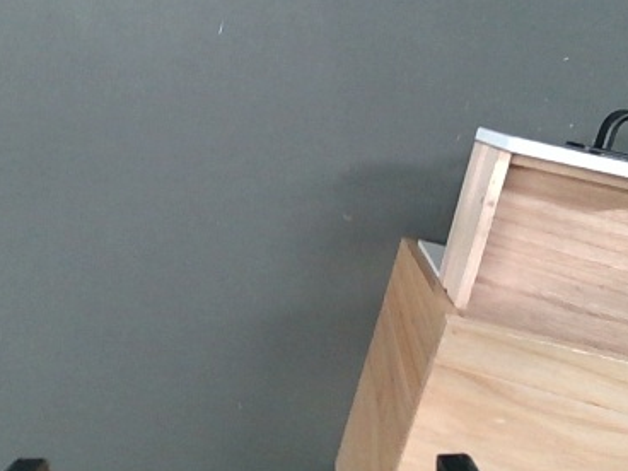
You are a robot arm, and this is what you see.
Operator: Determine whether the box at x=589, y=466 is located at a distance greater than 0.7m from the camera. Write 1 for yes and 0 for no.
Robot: 0
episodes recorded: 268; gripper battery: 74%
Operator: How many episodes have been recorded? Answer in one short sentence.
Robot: 268 episodes have been recorded.
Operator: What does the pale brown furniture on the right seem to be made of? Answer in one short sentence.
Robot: It seems to be made of wood.
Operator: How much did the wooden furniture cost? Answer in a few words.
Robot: Can't tell from the photo.
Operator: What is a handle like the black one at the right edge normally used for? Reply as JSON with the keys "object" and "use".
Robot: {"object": "handle", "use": "gripping something to pull, open or lift it"}
